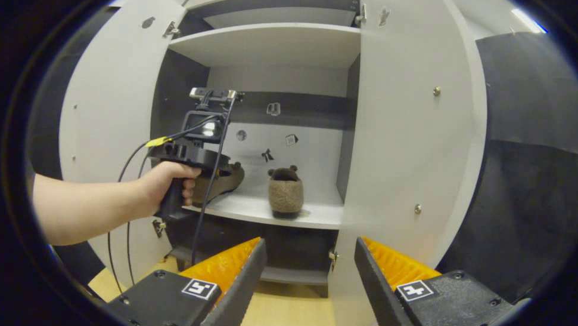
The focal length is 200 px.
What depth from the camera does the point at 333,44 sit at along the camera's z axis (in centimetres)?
37.8

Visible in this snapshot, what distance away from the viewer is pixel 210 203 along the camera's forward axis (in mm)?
417

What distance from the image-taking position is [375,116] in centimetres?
23.7

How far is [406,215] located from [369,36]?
32.8 cm

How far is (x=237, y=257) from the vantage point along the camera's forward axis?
114mm

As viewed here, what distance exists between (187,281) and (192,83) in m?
0.652

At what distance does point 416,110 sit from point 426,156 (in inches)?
1.90

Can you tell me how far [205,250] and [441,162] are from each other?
0.586 metres

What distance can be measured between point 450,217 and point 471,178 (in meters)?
0.031

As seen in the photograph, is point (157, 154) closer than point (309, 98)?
Yes

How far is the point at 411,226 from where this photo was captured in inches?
4.97

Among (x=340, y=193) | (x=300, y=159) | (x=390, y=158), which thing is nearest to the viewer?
(x=390, y=158)

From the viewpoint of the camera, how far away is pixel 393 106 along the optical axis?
0.590 ft

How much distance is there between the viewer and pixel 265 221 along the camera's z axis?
1.216 ft

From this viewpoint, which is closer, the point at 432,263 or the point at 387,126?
the point at 432,263

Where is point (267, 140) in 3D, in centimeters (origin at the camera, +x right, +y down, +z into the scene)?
(-7.3, -8.5, 63.5)

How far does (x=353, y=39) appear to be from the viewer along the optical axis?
0.329 metres

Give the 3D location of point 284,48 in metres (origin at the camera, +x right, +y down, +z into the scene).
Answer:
(-0.022, -0.354, 0.435)

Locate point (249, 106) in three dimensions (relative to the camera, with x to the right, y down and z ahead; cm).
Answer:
(-13.8, -21.7, 62.1)

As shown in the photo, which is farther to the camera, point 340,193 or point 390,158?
point 340,193

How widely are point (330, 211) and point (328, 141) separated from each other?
11.07 inches

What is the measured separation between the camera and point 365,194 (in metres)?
0.250

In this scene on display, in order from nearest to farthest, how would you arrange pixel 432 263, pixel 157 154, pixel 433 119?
pixel 432 263
pixel 433 119
pixel 157 154
